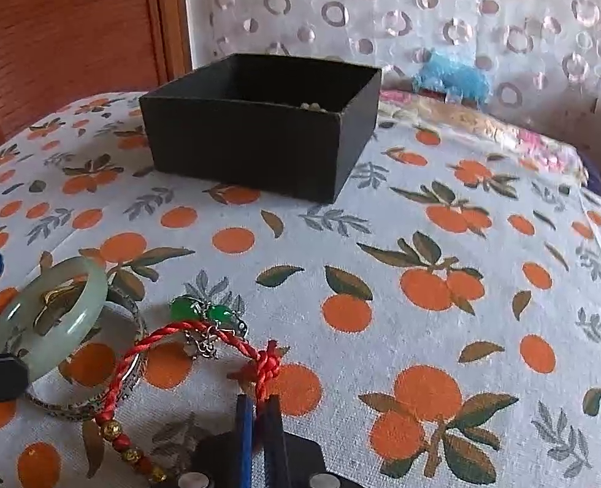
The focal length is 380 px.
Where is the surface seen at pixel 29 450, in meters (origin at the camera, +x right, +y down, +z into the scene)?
(-0.103, 0.074, 0.099)

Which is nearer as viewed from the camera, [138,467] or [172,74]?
[138,467]

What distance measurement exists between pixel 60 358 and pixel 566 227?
1.022 feet

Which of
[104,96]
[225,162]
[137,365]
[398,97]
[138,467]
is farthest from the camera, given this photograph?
[398,97]

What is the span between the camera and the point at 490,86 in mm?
1699

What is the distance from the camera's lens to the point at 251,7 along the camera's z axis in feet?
6.119

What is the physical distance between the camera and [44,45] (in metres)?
0.738

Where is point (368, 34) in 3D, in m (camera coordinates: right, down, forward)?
(0.383, -1.140, 1.785)

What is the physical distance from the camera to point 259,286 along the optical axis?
0.554 feet

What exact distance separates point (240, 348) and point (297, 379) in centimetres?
2.5

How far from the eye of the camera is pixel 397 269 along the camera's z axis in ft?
0.595

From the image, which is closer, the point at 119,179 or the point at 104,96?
the point at 119,179

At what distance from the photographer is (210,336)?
0.451 ft

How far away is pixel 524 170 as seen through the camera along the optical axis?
0.279 metres

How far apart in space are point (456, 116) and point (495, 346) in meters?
1.237

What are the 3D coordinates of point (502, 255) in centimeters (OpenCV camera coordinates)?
(11.6, 0.2, 19.6)

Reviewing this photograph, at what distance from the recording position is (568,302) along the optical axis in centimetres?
17.2

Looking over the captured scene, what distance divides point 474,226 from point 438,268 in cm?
5.3

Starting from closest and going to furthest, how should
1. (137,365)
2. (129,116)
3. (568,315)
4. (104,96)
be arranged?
(137,365)
(568,315)
(129,116)
(104,96)

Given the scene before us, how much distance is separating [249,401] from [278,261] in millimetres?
83

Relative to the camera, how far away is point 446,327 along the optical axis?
155mm

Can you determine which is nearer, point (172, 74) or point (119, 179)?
point (119, 179)

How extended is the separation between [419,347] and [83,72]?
1.165m
